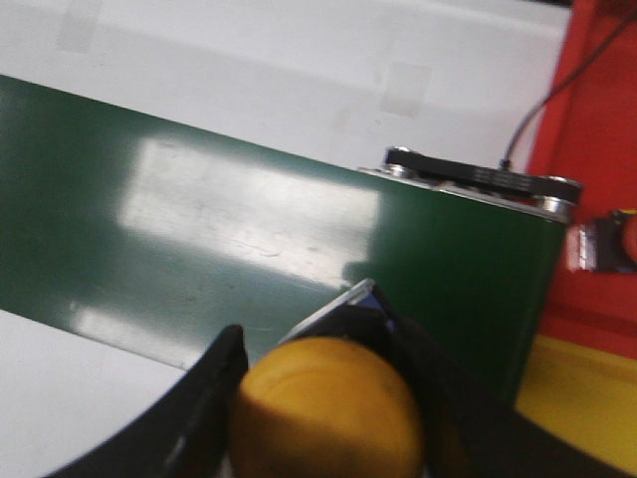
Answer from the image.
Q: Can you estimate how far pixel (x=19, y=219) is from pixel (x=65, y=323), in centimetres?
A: 7.6cm
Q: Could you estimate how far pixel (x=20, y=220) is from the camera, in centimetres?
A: 32.5cm
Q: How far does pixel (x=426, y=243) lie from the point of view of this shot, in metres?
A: 0.291m
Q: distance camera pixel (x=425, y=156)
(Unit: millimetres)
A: 318mm
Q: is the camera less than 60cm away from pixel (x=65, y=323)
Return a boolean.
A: true
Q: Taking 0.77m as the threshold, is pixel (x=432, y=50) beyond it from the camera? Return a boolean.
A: false
